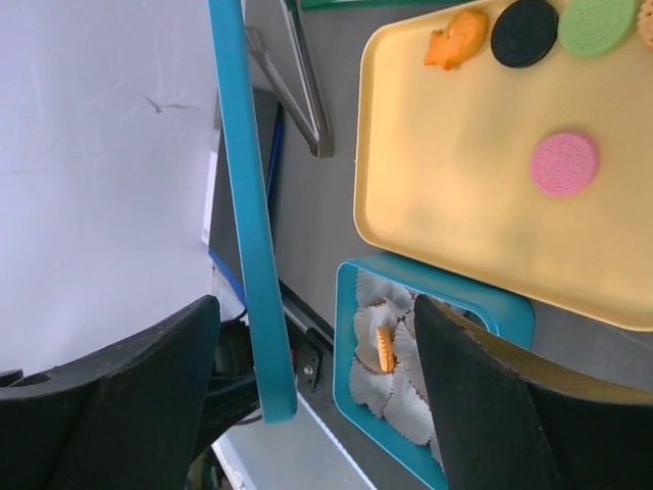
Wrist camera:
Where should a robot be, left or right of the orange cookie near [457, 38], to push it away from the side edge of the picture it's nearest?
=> right
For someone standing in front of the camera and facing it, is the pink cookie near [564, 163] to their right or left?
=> left
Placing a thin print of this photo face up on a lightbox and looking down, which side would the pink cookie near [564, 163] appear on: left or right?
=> right
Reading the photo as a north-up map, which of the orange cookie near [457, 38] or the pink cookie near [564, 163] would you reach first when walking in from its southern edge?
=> the pink cookie
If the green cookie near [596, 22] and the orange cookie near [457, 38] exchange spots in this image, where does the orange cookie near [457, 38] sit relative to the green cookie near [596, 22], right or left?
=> right
